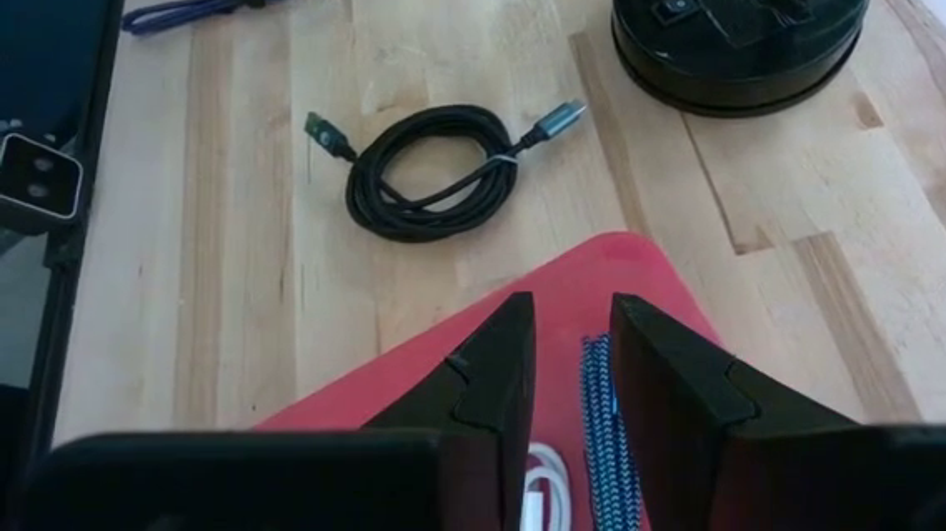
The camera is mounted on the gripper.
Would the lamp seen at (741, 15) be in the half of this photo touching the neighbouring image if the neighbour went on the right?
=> Yes.
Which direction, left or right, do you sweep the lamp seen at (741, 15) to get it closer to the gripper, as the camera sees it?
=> Left.
